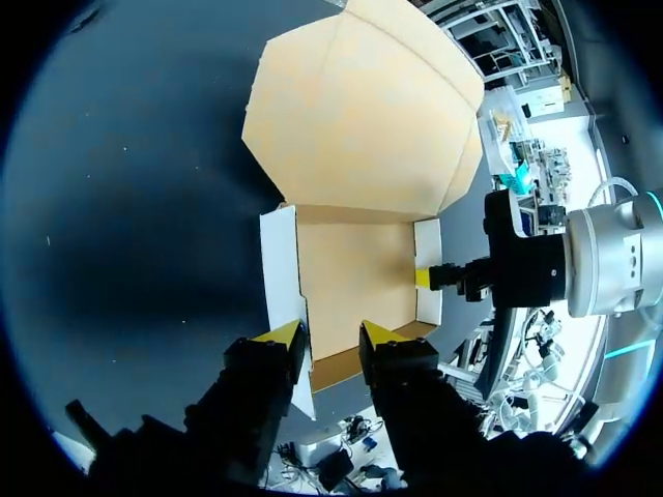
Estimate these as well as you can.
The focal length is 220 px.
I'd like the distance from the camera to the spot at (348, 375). 172 millimeters.
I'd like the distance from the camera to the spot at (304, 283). 189 millimeters.
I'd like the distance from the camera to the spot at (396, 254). 255 millimeters.
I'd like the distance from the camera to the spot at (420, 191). 196 millimeters.
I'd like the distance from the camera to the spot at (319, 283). 197 millimeters.
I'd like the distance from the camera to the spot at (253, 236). 167 millimeters.
